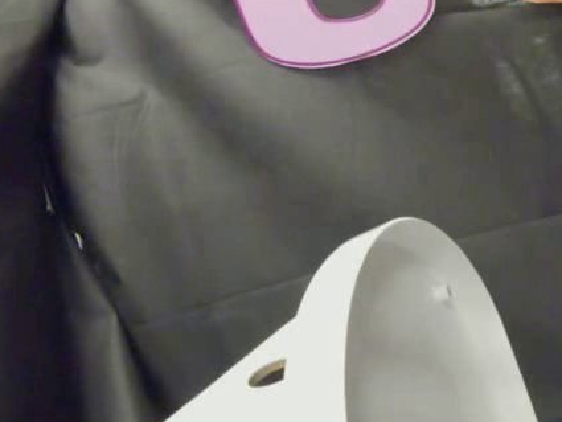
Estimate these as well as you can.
1. does the camera sit more than 20 centimeters from pixel x=525, y=347
Answer yes or no.
Yes.
2. depth of pixel x=525, y=128
In centimeters, please.
About 51.5 centimeters.
3. Which one is closer up, pixel x=460, y=95 or pixel x=172, y=187?
Pixel x=460, y=95.
4. How far is pixel x=114, y=102 from where the picture was taken in centimeters?
About 64.7 centimeters.
